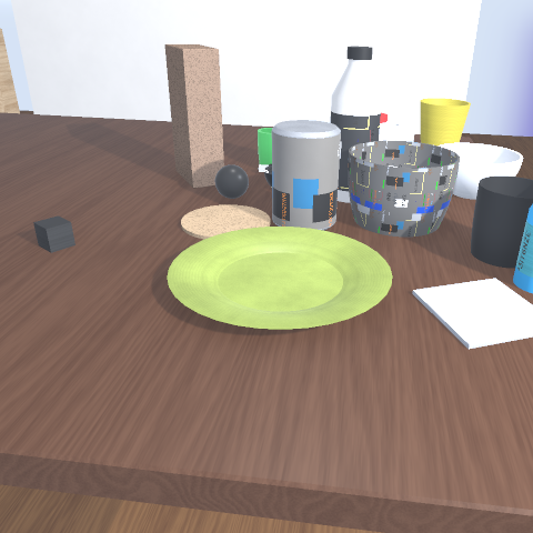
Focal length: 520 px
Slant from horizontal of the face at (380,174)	89°
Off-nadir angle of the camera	63°
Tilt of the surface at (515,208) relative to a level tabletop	90°
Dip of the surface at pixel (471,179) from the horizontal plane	68°
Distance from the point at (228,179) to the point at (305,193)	13.8 centimeters
